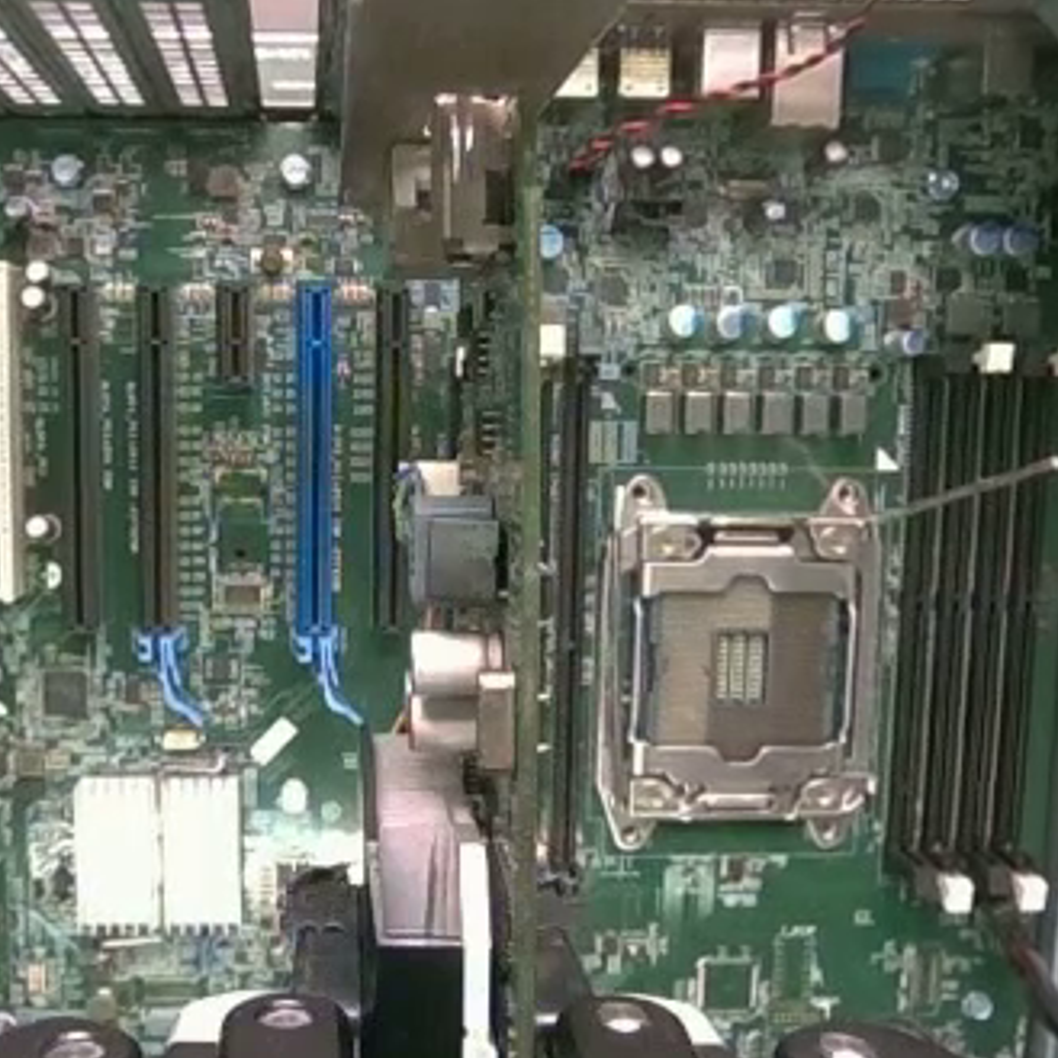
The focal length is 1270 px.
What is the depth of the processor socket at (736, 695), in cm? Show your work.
True size ≈ 8.4 cm
Edge pixels: (732, 821), (742, 516)
Size in pixels = sqrt((742 - 732)^2 + (821 - 516)^2) = 305 px
Depth = focal length * true size / size in pixels = 1270 * 8.4 / 305 = 35.0 cm
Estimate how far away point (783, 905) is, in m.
0.35
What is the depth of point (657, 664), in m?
0.34
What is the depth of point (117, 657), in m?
0.34
